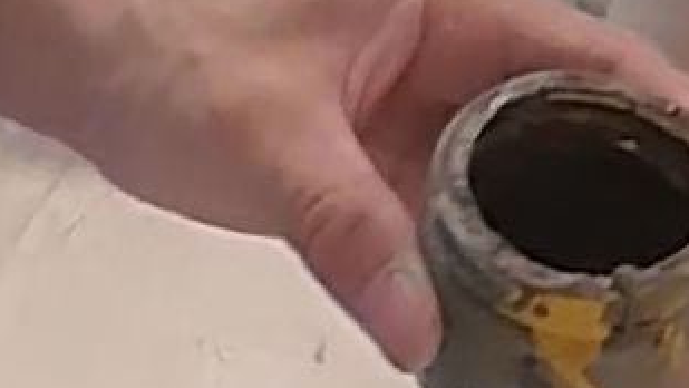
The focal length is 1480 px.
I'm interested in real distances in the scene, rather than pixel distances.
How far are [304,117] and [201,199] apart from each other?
3.9 cm

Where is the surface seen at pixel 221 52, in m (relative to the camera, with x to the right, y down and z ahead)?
(-0.025, -0.029, 0.304)

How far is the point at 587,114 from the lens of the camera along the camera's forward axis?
285 millimetres

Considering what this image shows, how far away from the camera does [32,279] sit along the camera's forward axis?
6.736 feet

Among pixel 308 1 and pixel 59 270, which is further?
pixel 59 270

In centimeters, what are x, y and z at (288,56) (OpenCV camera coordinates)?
(-1.1, -2.8, 30.1)

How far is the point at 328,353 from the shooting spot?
1.895 m

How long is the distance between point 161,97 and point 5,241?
185.9 centimetres

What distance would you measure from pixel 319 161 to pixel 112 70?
5.9cm

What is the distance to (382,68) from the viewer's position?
0.309 metres

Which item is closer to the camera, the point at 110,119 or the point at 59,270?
the point at 110,119

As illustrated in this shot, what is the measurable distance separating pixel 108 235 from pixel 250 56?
182.4 centimetres

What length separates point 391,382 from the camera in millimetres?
1882

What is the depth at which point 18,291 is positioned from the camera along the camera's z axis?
2043mm

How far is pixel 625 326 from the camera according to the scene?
9.77 inches

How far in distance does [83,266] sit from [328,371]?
1.340 feet

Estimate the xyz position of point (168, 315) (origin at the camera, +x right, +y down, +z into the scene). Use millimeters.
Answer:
(-238, 164, 1994)

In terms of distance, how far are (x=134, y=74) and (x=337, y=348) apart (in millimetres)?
1604

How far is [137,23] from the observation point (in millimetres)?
317

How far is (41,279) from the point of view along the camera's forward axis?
2054mm

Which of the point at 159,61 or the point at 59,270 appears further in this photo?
the point at 59,270
